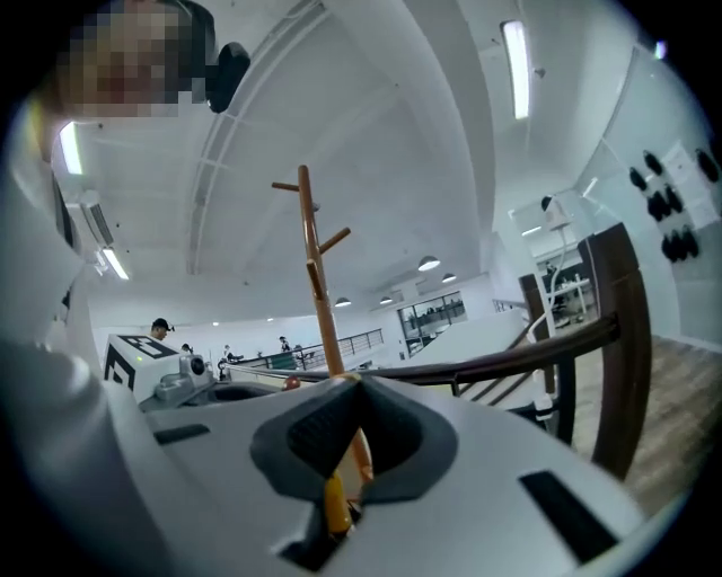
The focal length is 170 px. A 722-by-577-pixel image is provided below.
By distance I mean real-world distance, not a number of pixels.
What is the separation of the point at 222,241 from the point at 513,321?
5.114 meters

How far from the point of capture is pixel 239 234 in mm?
3029

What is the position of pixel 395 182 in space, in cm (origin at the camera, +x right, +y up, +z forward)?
(59.8, 201.4, 274.9)

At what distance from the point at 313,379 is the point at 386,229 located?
3857 mm

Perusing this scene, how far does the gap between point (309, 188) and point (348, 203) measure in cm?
301.3

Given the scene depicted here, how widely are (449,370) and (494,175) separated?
169.0 centimetres

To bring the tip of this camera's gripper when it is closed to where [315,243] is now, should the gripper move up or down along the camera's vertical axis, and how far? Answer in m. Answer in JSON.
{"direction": "up", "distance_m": 0.167}

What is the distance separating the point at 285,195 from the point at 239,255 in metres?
2.161

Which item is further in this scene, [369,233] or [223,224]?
[369,233]

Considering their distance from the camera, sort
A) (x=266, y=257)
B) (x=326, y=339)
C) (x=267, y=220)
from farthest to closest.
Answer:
(x=266, y=257), (x=267, y=220), (x=326, y=339)

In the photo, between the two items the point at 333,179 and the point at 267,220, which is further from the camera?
the point at 267,220

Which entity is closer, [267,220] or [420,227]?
[267,220]

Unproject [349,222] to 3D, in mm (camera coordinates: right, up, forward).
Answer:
(-293, 1547, 3587)

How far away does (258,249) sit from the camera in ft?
11.957

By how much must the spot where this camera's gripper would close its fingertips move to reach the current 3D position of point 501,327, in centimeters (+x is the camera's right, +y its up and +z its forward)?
(152.4, -32.7, 143.2)

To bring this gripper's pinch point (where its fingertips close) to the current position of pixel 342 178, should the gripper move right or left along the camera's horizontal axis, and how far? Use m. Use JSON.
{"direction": "left", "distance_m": 0.325}

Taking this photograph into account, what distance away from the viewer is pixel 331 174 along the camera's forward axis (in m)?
2.369

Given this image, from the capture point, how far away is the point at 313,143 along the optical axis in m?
1.816

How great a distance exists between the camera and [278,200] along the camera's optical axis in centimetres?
257.0

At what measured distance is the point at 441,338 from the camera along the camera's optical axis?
6.353 ft

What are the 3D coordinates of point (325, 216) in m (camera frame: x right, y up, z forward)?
(-0.758, 1.554, 3.279)

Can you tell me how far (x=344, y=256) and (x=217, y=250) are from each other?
3.289 meters

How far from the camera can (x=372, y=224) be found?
3.818 metres

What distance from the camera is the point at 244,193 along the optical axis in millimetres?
2213

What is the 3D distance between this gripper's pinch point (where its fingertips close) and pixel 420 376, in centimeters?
57.7

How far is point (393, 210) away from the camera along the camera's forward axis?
3.469 m

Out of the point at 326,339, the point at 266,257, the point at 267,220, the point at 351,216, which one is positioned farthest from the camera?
the point at 266,257
